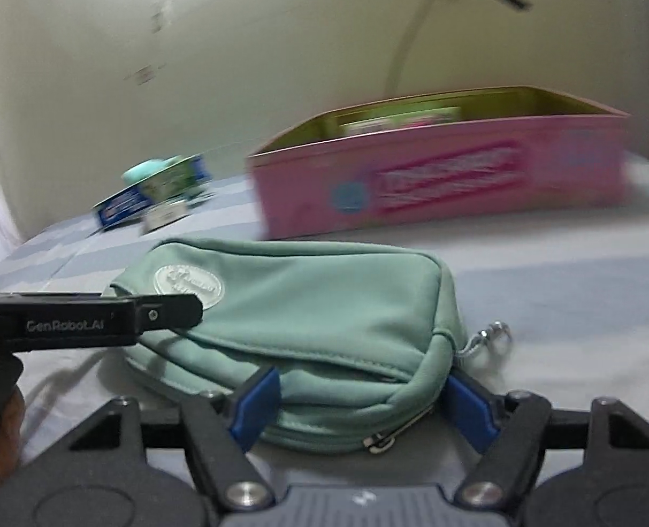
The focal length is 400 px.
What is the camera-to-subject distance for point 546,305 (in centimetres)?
16.2

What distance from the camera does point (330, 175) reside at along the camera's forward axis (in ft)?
0.88

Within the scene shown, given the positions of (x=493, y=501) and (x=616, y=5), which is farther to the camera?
(x=616, y=5)

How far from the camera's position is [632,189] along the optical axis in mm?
236

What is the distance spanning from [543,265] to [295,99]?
1.499 ft

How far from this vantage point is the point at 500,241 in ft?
0.72

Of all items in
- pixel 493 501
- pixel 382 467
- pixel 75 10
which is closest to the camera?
pixel 493 501

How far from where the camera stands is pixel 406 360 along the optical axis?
0.396ft

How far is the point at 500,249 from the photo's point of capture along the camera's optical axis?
0.21 meters

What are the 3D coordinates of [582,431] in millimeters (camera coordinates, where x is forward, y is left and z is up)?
(72, -58, -38)

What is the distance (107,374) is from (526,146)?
0.29 metres

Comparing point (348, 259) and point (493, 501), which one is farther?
point (348, 259)

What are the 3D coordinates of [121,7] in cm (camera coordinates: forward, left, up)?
(51.1, 35.1, 43.1)

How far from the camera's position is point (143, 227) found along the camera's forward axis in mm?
451

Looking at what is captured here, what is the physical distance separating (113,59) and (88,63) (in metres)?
0.07

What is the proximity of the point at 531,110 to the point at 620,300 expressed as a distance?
1.306 feet

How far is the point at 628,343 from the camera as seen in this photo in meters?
0.13

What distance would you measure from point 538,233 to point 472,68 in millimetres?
362

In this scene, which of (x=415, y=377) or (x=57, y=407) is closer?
(x=415, y=377)

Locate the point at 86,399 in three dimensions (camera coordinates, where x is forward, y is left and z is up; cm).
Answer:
(18.7, 13.4, -7.2)

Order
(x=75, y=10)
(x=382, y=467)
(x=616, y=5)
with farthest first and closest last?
1. (x=75, y=10)
2. (x=616, y=5)
3. (x=382, y=467)

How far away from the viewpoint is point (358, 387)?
11.7cm

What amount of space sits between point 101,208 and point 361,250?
0.49 m
